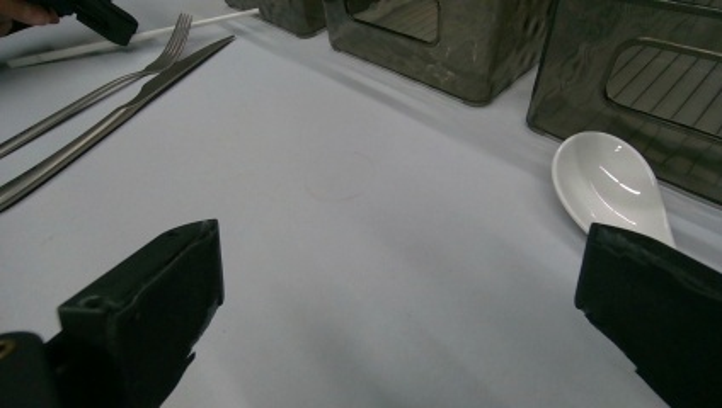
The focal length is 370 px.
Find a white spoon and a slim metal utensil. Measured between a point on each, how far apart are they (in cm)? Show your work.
White spoon: pixel (605, 181), depth ~ 16.4 cm
Slim metal utensil: pixel (19, 187), depth ~ 22.9 cm
Offset across the image ~ 32.1 cm
Depth offset = 22.9 - 16.4 = 6.5 cm
Straight-line distance = sqrt(offset across the image**2 + depth offset**2) = sqrt(32.1**2 + 6.5**2) = 32.8 cm
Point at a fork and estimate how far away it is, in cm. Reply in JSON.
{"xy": [169, 55], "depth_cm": 32.9}
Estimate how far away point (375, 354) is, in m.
0.14
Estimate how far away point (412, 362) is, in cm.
13.6
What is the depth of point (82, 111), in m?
0.29
